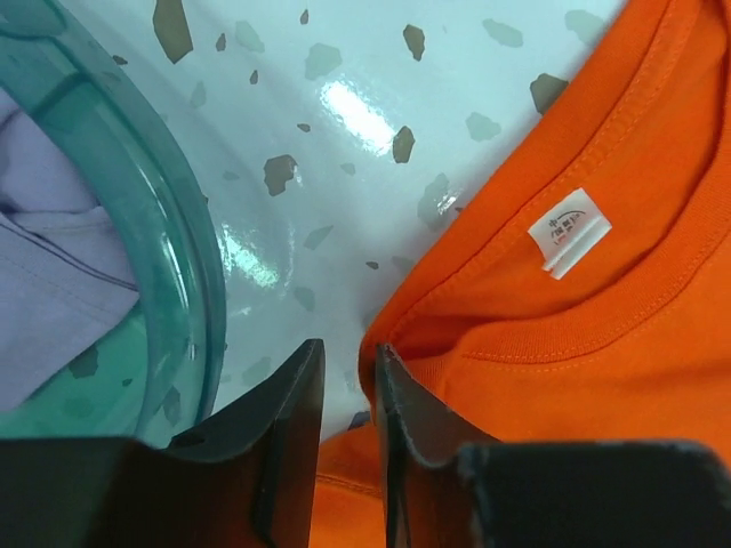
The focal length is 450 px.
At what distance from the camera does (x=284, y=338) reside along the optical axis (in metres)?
0.190

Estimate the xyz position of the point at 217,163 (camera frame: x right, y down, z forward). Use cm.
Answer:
(-6.2, -4.5, 17.7)

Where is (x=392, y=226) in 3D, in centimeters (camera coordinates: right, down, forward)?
(0.8, -2.1, 17.9)

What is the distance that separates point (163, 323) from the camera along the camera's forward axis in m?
0.104

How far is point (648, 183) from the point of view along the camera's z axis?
0.555 ft

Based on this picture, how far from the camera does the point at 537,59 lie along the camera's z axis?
0.165 m

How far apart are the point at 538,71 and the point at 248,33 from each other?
11.0cm

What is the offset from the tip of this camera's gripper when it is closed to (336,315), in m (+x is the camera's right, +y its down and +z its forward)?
(-0.007, -0.008, 0.039)

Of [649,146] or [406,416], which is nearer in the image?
[406,416]

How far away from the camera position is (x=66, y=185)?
148 millimetres

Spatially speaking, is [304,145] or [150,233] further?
[304,145]

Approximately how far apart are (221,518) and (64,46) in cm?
10.0

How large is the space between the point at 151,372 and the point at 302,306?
0.084 m

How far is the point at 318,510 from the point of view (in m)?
0.196

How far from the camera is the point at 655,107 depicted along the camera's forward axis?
0.161 metres

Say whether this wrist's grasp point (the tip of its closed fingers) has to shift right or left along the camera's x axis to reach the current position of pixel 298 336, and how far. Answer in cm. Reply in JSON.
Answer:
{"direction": "left", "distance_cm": 2.3}

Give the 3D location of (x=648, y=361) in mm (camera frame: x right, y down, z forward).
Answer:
(113, 34, 181)

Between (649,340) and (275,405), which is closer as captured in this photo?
(275,405)

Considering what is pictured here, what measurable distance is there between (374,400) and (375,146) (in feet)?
0.325

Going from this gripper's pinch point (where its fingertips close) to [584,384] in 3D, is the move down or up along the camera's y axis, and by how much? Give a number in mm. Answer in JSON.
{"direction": "down", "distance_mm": 20}

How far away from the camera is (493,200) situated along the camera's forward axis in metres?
0.170

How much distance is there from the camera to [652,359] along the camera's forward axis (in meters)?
0.181

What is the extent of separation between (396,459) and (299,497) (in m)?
0.042

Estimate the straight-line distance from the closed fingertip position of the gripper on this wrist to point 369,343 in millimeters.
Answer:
24

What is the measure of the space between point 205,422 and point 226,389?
0.121 m
